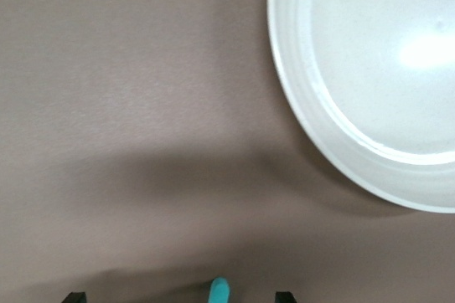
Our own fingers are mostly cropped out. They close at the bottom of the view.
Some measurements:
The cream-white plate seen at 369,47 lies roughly 167 millimeters from the fingertips.
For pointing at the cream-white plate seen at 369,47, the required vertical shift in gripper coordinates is up.
